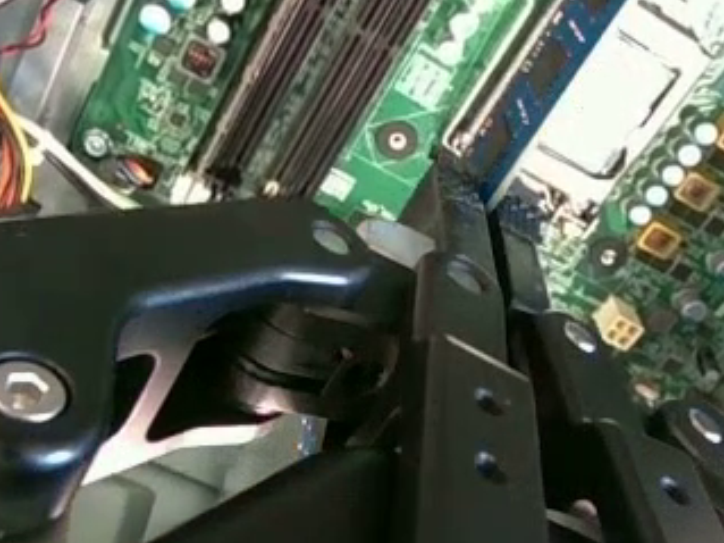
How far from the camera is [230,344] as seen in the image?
10.9 cm

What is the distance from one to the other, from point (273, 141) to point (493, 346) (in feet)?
0.500

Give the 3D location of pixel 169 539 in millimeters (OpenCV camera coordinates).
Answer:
(-15, 21, 70)

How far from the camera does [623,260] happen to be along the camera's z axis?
27.2 centimetres

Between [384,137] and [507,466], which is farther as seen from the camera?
[384,137]

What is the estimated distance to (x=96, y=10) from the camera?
0.812 ft

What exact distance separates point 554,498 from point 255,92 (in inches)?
6.62

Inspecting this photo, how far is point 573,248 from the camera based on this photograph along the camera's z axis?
0.892 feet

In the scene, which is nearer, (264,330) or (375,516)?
(375,516)

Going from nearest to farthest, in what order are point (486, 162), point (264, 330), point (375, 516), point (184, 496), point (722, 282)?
point (375, 516) < point (264, 330) < point (486, 162) < point (722, 282) < point (184, 496)

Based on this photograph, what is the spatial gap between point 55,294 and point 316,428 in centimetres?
4.3

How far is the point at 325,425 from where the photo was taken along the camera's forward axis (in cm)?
11.4

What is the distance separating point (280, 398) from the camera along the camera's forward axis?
0.362 feet

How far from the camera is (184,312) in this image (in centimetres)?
9.4

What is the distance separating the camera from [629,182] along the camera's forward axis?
0.259 meters

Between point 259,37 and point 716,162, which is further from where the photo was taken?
point 716,162

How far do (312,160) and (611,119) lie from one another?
3.29 inches

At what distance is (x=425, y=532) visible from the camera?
7.1 cm

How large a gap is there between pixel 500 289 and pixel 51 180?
0.182 metres

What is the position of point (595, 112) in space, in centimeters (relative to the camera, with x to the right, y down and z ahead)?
(6.4, -4.3, 24.4)

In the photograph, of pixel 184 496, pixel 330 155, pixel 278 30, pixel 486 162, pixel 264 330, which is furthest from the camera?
pixel 184 496

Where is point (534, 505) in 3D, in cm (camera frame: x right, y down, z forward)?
(1.5, 2.1, 8.0)

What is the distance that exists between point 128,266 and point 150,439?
21 mm
